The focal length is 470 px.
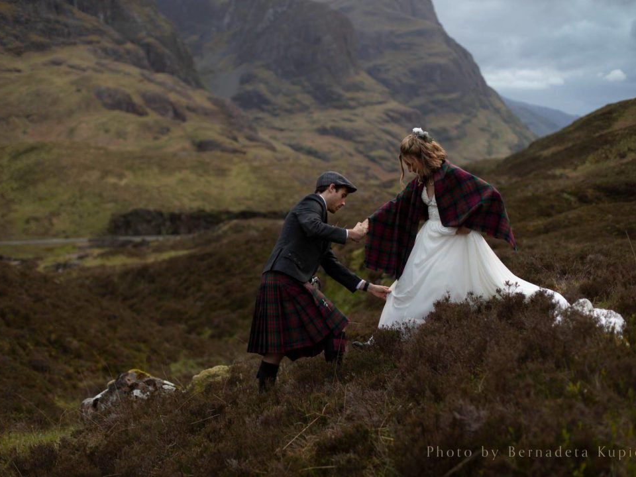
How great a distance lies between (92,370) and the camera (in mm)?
12585

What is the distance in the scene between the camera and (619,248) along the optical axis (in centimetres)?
983

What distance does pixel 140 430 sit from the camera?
18.7 feet

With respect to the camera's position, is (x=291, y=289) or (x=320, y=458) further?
(x=291, y=289)

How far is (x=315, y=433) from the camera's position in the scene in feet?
14.4

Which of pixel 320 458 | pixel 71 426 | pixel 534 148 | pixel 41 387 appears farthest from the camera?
pixel 534 148

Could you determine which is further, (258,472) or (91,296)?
(91,296)

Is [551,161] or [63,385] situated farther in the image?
[551,161]

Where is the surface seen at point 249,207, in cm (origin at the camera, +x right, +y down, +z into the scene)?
(-949, -426, 6530)

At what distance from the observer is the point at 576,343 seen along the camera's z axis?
3.99 m

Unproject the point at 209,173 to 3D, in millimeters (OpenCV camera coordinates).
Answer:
(-17945, -10803, 78053)

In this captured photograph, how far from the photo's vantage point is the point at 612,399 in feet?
10.5

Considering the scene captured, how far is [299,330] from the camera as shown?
5.48 meters

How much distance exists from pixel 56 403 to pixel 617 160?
24.5 meters

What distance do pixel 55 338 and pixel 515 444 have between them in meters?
13.1

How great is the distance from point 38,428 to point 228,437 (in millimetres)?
5286

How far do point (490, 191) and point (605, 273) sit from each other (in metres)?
2.49

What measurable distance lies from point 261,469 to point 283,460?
0.25m

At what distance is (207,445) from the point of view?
4.71 m

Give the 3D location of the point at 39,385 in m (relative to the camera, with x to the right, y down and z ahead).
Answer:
(-6.12, 3.23, 10.28)

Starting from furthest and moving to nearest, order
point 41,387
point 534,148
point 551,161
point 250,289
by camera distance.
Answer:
point 534,148
point 551,161
point 250,289
point 41,387

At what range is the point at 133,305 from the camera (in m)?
24.0

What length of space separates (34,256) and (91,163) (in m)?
33.2
